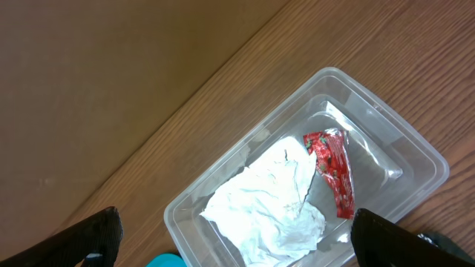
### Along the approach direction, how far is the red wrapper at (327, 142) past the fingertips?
259mm or so.

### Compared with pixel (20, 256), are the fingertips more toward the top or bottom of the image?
The fingertips are closer to the top edge than pixel (20, 256).

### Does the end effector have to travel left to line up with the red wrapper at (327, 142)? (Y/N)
N.

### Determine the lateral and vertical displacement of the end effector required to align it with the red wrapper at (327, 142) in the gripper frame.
The gripper should go 139mm right and 96mm down.

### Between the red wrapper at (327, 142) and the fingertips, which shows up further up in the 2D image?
In the 2D image, the red wrapper at (327, 142) appears further up.

